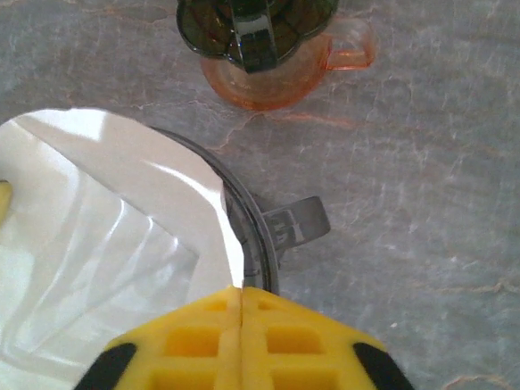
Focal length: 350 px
Please tell me the depth of the grey dripper at (256,230) as seen from the camera. I need it in cm. Return JSON.
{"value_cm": 11.3}
How much do the fingers need to go left or right to get in line with the grey dripper at (256,230), in cm? Return JSON. Count right as positive.
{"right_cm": 0.4}
